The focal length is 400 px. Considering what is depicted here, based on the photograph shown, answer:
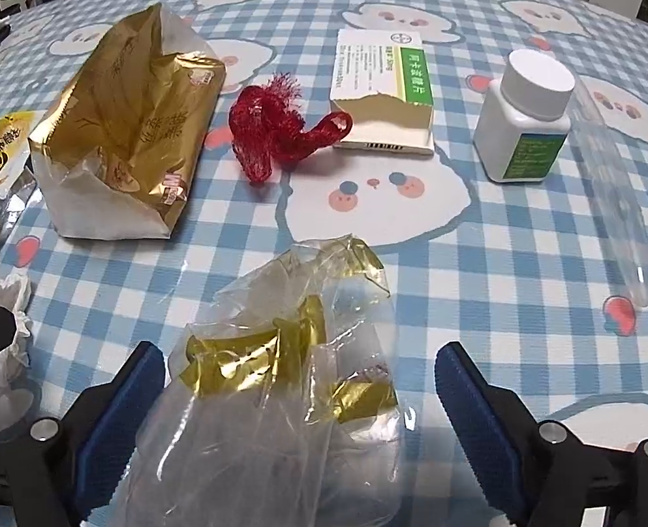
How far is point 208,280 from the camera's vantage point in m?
0.187

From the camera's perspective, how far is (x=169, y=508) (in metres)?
0.076

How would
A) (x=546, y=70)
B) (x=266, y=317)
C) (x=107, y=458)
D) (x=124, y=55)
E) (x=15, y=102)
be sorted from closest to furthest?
(x=107, y=458), (x=266, y=317), (x=546, y=70), (x=124, y=55), (x=15, y=102)

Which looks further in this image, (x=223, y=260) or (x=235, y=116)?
(x=235, y=116)

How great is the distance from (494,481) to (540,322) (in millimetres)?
119

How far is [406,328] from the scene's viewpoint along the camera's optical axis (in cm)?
17.3

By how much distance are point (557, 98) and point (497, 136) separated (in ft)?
0.136

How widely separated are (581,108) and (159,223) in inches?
11.79

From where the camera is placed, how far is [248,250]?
0.195 metres

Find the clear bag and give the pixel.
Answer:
(267,426)

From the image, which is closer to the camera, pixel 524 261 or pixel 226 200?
pixel 524 261

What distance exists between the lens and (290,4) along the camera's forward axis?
12.98 inches

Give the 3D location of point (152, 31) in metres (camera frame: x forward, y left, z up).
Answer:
(0.213, 0.110, 0.150)

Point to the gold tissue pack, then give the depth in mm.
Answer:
[130, 126], 208 mm

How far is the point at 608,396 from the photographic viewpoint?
149 millimetres

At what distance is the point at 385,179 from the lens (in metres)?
0.214

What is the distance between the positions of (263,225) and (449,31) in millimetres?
249

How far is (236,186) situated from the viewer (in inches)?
8.46

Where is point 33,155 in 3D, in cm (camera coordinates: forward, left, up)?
(14.3, 13.2, 4.8)
